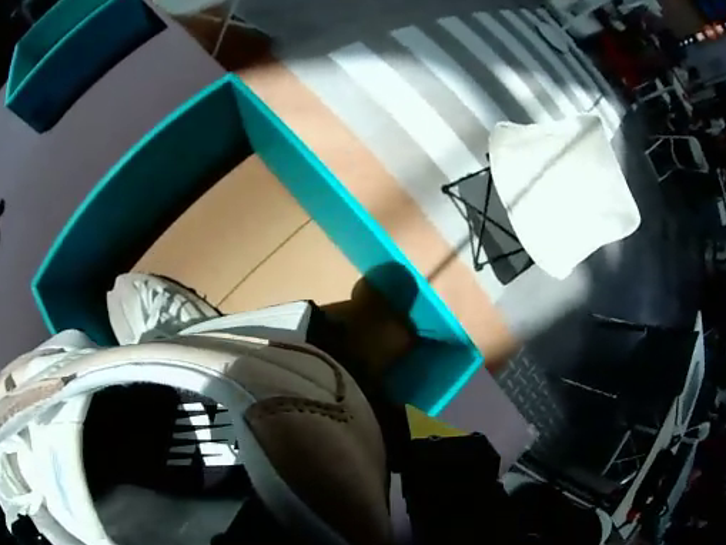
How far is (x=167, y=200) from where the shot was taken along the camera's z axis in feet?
1.021

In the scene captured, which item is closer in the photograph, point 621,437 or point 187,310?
point 187,310

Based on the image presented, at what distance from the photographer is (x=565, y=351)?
4.651 ft

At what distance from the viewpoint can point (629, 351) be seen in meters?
1.569

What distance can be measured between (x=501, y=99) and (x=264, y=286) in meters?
1.799

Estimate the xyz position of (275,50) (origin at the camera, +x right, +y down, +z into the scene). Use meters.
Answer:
(-0.452, -1.130, 1.172)

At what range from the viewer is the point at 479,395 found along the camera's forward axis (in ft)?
1.349

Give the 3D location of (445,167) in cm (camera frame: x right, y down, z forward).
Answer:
(37.8, -49.4, 130.7)

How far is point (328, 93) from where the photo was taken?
1.211m

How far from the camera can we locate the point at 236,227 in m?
0.345

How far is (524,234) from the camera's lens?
93.3cm

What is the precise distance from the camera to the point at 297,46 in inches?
47.08

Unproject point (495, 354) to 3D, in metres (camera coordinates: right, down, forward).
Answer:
(0.634, 0.386, 1.301)

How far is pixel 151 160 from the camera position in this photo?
9.14 inches

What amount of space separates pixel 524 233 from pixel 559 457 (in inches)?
61.55

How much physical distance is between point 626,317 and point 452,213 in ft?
5.550

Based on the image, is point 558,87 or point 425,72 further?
point 558,87

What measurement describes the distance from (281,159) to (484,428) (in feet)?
1.558

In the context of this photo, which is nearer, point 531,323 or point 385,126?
point 385,126

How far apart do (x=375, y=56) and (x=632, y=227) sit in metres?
1.432

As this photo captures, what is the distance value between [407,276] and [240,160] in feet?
0.889

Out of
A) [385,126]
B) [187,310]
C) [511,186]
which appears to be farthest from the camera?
[385,126]

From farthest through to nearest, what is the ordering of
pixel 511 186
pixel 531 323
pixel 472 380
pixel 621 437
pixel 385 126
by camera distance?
pixel 621 437 > pixel 531 323 > pixel 385 126 > pixel 511 186 > pixel 472 380
